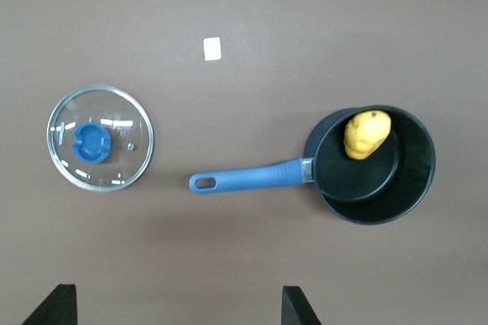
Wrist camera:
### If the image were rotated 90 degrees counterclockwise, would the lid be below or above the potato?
below

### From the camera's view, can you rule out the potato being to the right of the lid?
no

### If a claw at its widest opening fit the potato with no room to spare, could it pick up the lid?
no

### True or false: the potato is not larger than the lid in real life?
true

